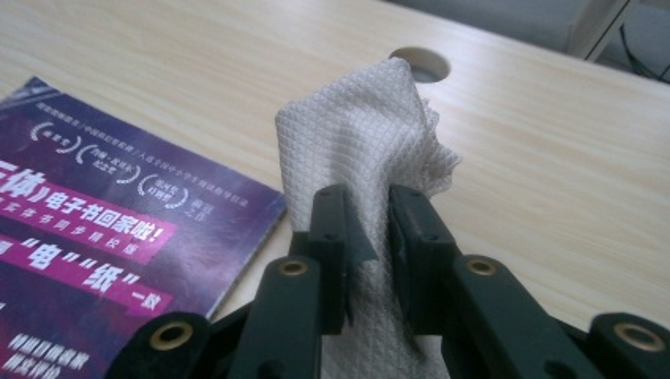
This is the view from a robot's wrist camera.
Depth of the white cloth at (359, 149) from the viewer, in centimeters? 9.3 cm.
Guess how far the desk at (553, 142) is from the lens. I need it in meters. 0.233 m.
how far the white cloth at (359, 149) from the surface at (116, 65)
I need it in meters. 0.240 m.
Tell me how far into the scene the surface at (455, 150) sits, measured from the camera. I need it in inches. 8.8 in.
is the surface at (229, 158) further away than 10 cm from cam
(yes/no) Yes.
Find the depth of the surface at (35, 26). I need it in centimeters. 26.8 cm.
